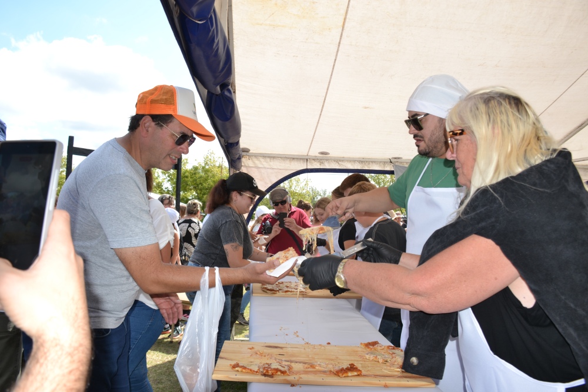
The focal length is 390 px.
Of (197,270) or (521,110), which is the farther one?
(197,270)

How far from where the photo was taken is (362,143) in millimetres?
7352

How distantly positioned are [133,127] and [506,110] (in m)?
1.78

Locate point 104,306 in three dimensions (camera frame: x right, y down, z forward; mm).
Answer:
(-884, 517, 1819)

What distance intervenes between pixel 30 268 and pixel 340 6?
142 inches

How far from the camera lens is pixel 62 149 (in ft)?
2.40

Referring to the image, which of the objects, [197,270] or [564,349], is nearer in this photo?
[564,349]

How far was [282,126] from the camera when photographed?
6.57 meters

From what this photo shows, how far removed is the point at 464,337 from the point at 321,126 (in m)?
5.31

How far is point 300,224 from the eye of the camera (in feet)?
21.7

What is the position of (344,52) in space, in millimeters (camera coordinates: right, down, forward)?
(562, -1611, 4352)

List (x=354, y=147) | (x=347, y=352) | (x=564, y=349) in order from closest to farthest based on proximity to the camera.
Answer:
(x=564, y=349)
(x=347, y=352)
(x=354, y=147)

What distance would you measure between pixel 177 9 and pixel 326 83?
289cm

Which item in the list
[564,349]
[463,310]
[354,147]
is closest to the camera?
[564,349]

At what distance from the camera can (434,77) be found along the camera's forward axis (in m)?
2.61

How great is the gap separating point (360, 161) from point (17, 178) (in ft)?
26.5

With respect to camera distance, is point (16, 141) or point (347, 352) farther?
point (347, 352)

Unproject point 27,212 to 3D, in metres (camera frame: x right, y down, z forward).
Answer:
(-0.45, 0.03, 0.66)

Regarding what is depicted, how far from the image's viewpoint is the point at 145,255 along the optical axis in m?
1.70

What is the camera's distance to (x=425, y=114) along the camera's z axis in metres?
2.58

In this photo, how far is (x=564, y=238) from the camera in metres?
1.22

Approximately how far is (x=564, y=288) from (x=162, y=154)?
6.17 feet

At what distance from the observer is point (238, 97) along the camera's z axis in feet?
18.2
